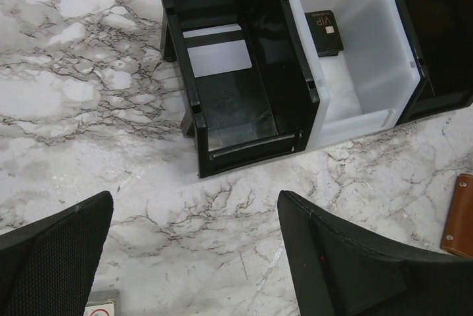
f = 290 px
Query: Left or right: which way must the jaws travel to line up with the black VIP card at x=321, y=20?
Result: right
Query: does the gripper need to shift right to line up with the brown leather card holder at x=462, y=243
Write 1 for yes and 0 for no.
Result: 1
Query: how much further forward from the gripper tips to the black VIP card at x=321, y=20
Give it in cm.
Result: roughly 28.3 centimeters
